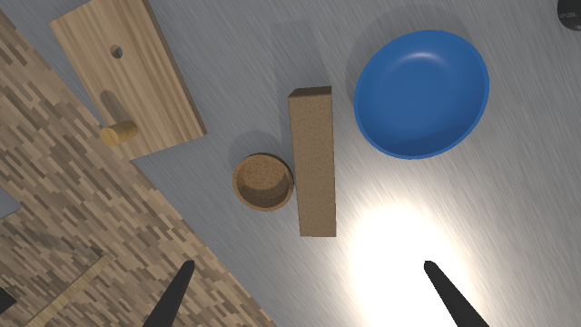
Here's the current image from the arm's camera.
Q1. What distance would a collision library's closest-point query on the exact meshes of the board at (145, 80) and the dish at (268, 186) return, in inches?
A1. 1.6

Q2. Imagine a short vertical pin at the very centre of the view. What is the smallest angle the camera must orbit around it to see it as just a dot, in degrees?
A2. 23

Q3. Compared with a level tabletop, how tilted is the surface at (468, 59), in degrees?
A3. 49

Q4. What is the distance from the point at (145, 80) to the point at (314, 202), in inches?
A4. 6.9

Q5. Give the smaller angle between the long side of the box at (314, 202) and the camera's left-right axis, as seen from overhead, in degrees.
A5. 85

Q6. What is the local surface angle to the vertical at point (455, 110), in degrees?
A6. 59

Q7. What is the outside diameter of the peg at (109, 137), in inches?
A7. 0.7

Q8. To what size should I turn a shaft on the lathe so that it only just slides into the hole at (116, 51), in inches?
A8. 0.4

